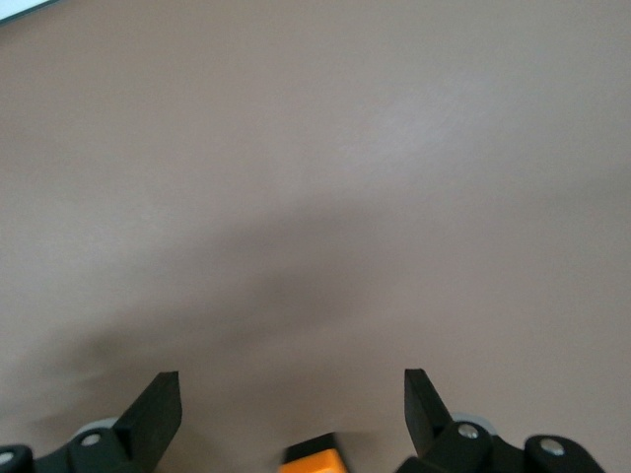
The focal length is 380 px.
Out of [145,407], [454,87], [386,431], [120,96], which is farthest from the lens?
[386,431]

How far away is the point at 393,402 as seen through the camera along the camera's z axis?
1.578 ft

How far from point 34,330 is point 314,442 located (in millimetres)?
403

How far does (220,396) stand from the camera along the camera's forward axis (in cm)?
50.2

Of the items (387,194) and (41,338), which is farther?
(41,338)

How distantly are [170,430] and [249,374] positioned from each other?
0.372 meters

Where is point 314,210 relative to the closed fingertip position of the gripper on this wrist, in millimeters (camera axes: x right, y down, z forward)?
(6, -92, 285)

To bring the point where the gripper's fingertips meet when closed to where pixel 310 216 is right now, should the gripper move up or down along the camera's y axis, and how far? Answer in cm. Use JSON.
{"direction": "up", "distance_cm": 8.5}

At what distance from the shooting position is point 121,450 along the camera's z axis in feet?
0.328

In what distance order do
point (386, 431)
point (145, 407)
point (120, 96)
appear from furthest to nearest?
point (386, 431), point (120, 96), point (145, 407)

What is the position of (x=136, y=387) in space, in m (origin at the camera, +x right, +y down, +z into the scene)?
(-0.245, 0.202, 0.511)

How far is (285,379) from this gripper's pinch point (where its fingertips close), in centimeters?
34.9

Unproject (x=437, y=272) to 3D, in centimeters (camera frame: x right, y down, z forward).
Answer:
(14.0, 4.1, 44.9)

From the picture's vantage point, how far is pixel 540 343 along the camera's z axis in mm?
452

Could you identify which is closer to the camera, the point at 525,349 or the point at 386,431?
the point at 525,349

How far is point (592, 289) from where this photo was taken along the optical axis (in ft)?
1.429

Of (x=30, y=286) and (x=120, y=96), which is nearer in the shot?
(x=120, y=96)

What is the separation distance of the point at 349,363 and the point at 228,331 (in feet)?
0.520

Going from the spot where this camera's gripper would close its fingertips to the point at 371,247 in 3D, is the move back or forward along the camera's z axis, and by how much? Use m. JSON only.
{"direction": "forward", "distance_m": 0.287}

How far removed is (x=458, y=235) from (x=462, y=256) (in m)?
0.026

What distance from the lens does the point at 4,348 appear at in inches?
20.41

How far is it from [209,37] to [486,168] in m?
0.344

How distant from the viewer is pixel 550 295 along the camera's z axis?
0.441m

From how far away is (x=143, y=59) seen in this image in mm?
438

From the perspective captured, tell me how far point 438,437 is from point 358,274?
1.138ft

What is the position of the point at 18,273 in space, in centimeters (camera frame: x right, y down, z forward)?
(-39.5, 4.7, 49.8)

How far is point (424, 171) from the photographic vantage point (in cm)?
43.1
